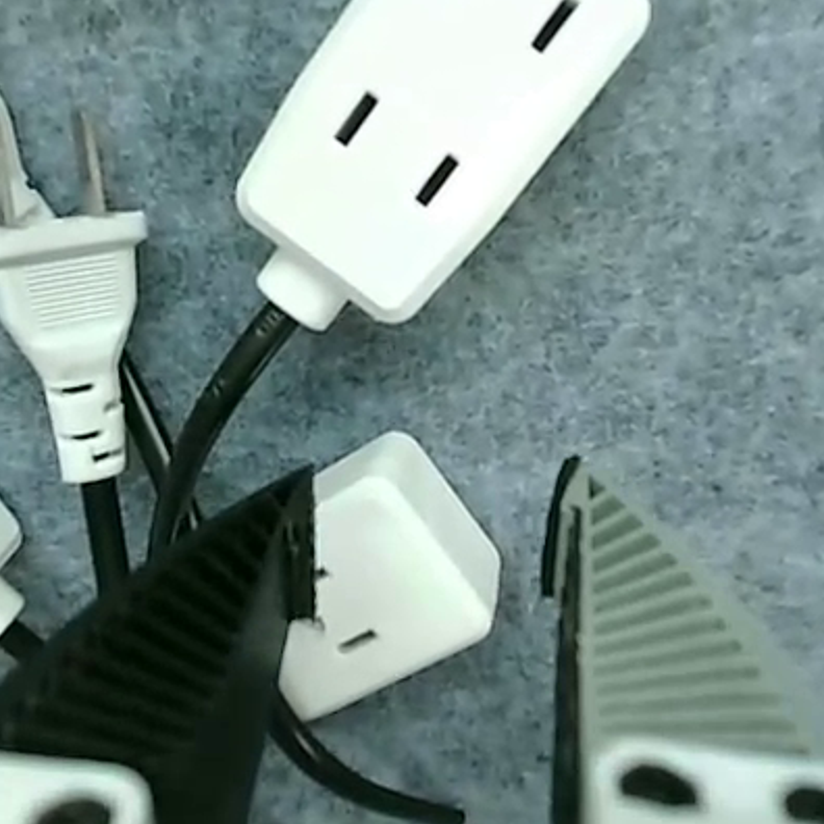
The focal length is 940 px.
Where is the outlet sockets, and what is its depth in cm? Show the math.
Position in the image: (435, 86)
Opposite edges: (319, 46), (517, 195)
Size in pixels = sqrt((517 - 319)**2 + (195 - 46)**2) = 248 px
True size ~ 2.9 cm
Depth = focal length * true size / size in pixels = 940 * 2.9 / 248 = 11.0 cm
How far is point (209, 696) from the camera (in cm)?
9.1
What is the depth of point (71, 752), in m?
0.081
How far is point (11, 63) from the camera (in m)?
0.134
